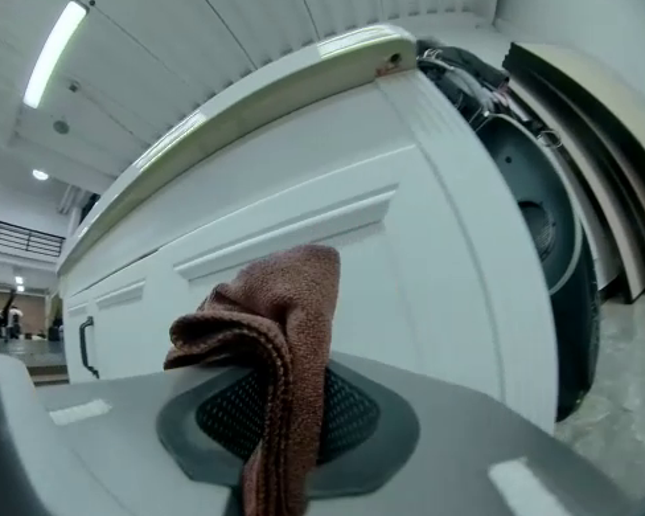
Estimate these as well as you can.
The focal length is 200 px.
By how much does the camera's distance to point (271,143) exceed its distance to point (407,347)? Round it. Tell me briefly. The additional distance from the camera to point (271,143), beyond point (407,347), is 5 cm.
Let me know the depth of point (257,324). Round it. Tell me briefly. The camera is separated from point (257,324) by 7 cm.
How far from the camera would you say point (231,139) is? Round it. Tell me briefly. Point (231,139) has a depth from the camera of 19 cm.
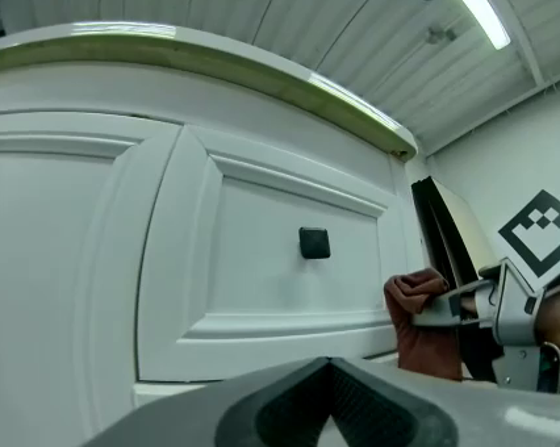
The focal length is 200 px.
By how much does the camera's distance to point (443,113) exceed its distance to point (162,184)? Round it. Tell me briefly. The additional distance from the camera to point (443,113), beyond point (162,184), is 172 cm.
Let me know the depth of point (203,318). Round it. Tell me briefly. The camera is separated from point (203,318) by 14 cm.
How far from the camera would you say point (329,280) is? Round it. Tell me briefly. Point (329,280) has a depth from the camera of 19 cm.
